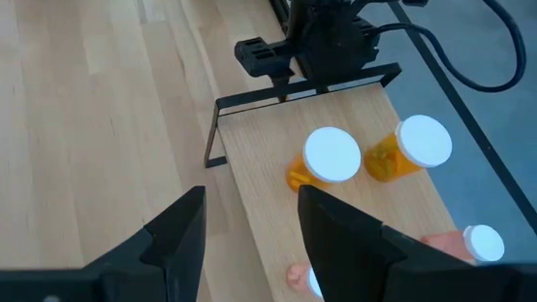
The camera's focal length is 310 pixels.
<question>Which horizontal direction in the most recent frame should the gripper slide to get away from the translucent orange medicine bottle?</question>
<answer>left</answer>
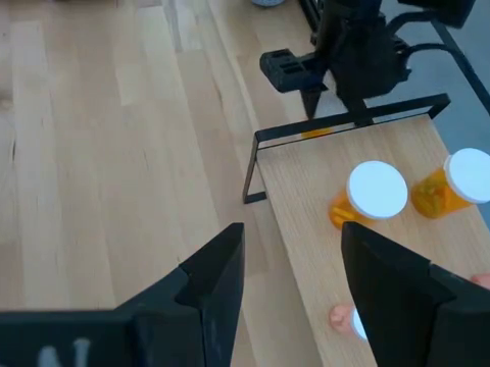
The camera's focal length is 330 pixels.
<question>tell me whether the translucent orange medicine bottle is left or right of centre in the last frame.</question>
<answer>right</answer>
